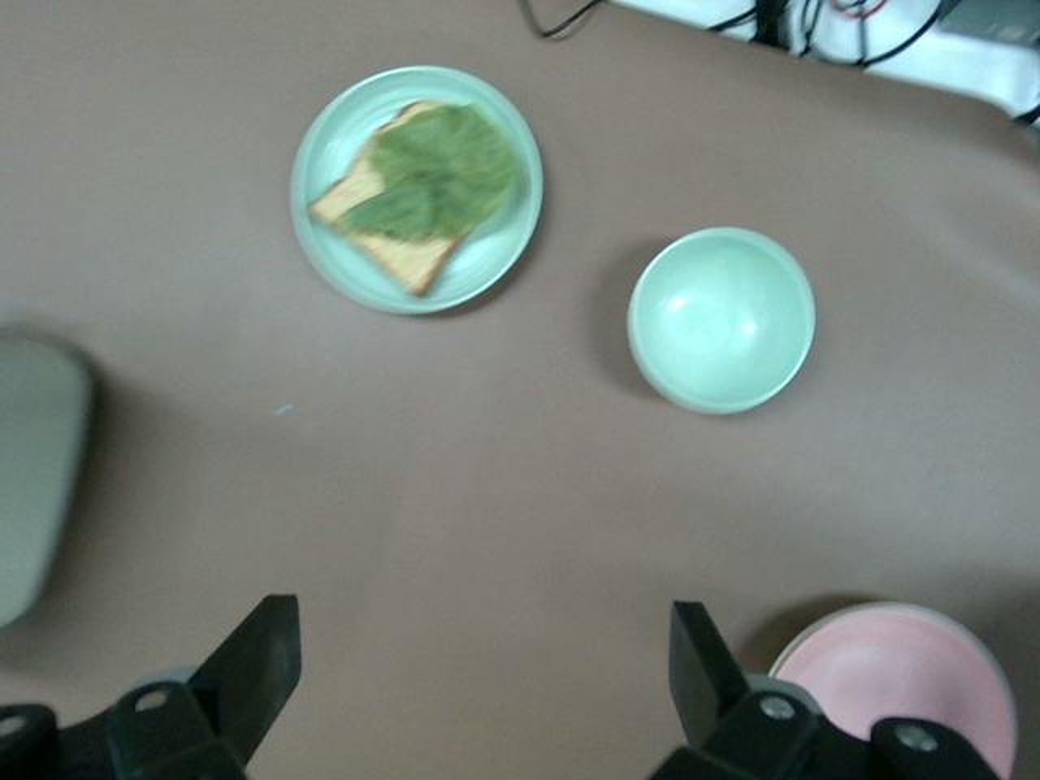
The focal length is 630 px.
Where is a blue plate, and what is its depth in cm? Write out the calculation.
Pixel: (374, 101)
Edge pixels: (291, 190), (541, 190)
Size in pixels = 541 - 291 = 250 px
Physical size ~ 20.5 cm
Distance = focal length * physical size / size in pixels = 630 * 20.5 / 250 = 51.7 cm
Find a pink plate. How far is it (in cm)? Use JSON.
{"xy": [875, 662], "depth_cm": 50.0}
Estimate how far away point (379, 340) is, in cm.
53.2
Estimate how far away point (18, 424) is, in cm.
45.9
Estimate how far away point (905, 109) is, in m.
0.515
